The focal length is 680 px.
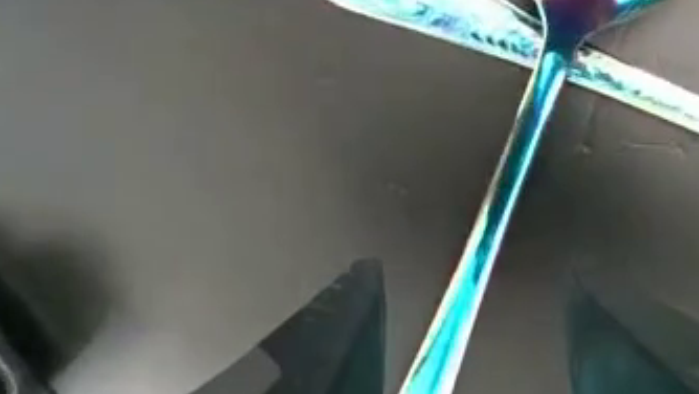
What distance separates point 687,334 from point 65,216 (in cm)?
16.3

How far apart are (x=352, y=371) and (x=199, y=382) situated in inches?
4.83

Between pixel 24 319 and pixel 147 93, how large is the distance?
74 millimetres

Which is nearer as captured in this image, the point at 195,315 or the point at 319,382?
the point at 319,382

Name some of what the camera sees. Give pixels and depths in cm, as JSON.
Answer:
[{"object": "teal-handled purple spoon", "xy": [553, 78], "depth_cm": 15.1}]

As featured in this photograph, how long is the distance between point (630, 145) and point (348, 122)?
0.066 metres

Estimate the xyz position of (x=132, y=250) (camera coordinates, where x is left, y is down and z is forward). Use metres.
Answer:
(0.056, 0.014, 0.186)

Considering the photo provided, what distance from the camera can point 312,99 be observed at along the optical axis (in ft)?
0.548

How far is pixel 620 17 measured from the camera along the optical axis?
5.22 inches

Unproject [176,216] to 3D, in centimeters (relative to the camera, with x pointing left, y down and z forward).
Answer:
(4.4, 0.5, 18.1)

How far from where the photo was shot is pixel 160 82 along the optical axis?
0.581 ft

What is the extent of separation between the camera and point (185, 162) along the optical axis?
0.585 ft

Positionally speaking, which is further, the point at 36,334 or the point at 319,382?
the point at 36,334

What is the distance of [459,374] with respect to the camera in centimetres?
16.7

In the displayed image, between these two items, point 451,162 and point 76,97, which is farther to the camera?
point 76,97

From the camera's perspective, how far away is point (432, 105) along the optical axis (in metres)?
0.159

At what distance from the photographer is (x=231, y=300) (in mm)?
180

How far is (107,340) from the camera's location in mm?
192
